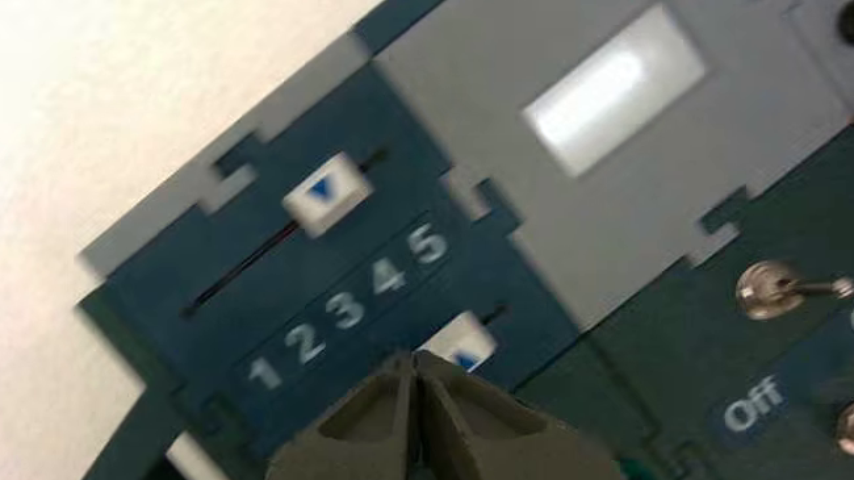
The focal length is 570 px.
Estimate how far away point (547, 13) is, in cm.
15.8
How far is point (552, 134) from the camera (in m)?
0.16
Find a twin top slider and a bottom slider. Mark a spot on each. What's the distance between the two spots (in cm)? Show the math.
Twin top slider: pixel (326, 195), depth ≈ 14.5 cm
Bottom slider: pixel (467, 343), depth ≈ 15.1 cm
Gap across the image ≈ 5.3 cm
Depth gap = 15.1 - 14.5 = 0.6 cm
Total distance = √(gap across the image² + depth gap²) = √(5.3² + 0.6²) = 5.3 cm
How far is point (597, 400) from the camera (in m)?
0.17
